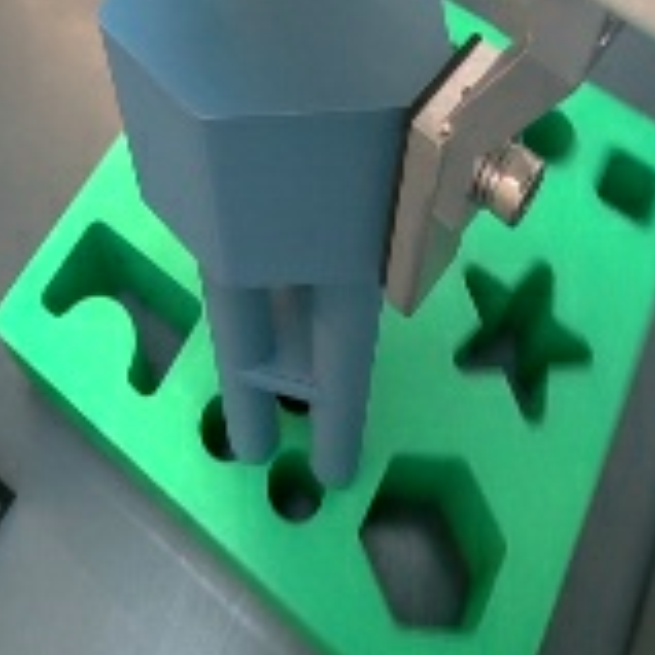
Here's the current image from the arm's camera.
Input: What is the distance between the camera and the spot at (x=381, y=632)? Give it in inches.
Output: Depth: 9.1 in.
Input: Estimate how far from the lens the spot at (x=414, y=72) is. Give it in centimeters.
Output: Its depth is about 11.8 cm.
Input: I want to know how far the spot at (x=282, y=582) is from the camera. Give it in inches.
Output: 9.2 in from the camera.
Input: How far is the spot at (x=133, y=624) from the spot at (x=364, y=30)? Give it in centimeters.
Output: Approximately 22.2 cm.
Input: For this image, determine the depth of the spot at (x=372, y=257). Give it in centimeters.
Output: Close to 14.0 cm.
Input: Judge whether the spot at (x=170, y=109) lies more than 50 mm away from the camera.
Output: yep
